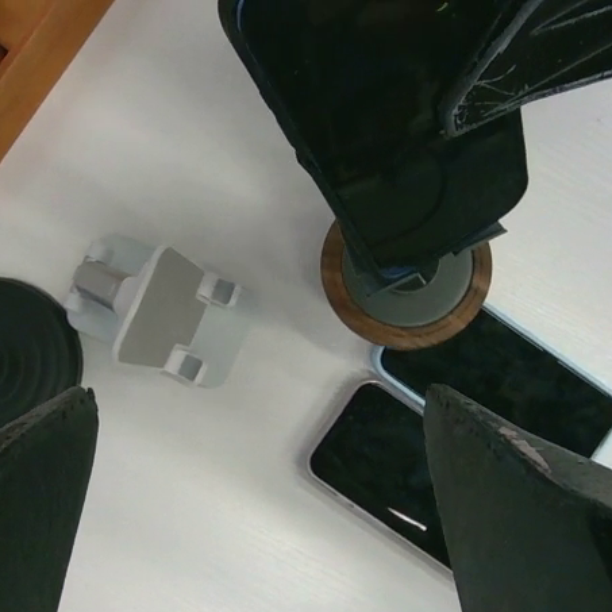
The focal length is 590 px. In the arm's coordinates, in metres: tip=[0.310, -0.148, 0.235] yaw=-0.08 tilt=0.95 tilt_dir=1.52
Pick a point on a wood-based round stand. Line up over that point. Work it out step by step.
Wood-based round stand: at (377, 331)
Going straight down, the gripper lands at: (277, 377)
Error right in the picture ~ 0.056 m
Error up in the picture ~ 0.027 m
Picture right, in the arm's axes = (cos(yaw), sin(yaw)) = (cos(-0.08), sin(-0.08)) = (0.997, -0.080)
Picture up, in the arm's axes = (-sin(yaw), cos(yaw)) = (0.080, 0.997)
Move = error right * picture right + error up * picture up = 0.056 * (0.997, -0.080) + 0.027 * (0.080, 0.997) = (0.058, 0.022) m
New position = tip + move = (0.310, -0.148) + (0.058, 0.022) = (0.368, -0.126) m
Distance to move = sqrt(0.058**2 + 0.022**2) = 0.062 m
Lined up before moving (within 0.02 m)? 0.062 >= 0.02, so no
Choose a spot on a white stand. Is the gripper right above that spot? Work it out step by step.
White stand: at (150, 304)
Going straight down, the gripper lands at: (277, 377)
Error right in the picture ~ -0.059 m
Error up in the picture ~ 0.038 m
Picture right, in the arm's axes = (cos(yaw), sin(yaw)) = (cos(-0.08), sin(-0.08)) = (0.997, -0.080)
Picture up, in the arm's axes = (-sin(yaw), cos(yaw)) = (0.080, 0.997)
Move = error right * picture right + error up * picture up = -0.059 * (0.997, -0.080) + 0.038 * (0.080, 0.997) = (-0.056, 0.043) m
New position = tip + move = (0.310, -0.148) + (-0.056, 0.043) = (0.254, -0.105) m
Distance to move = sqrt((-0.056)**2 + 0.043**2) = 0.071 m
Lined up (within 0.02 m)? 0.071 >= 0.02, so no
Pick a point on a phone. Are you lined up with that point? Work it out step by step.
Phone: at (489, 364)
Going straight down, the gripper lands at: (277, 377)
Error right in the picture ~ 0.132 m
Error up in the picture ~ 0.008 m
Picture right, in the arm's axes = (cos(yaw), sin(yaw)) = (cos(-0.08), sin(-0.08)) = (0.997, -0.080)
Picture up, in the arm's axes = (-sin(yaw), cos(yaw)) = (0.080, 0.997)
Move = error right * picture right + error up * picture up = 0.132 * (0.997, -0.080) + 0.008 * (0.080, 0.997) = (0.132, -0.003) m
New position = tip + move = (0.310, -0.148) + (0.132, -0.003) = (0.442, -0.151) m
Distance to move = sqrt(0.132**2 + (-0.003)**2) = 0.132 m
Lined up (within 0.02 m)? 0.132 >= 0.02, so no
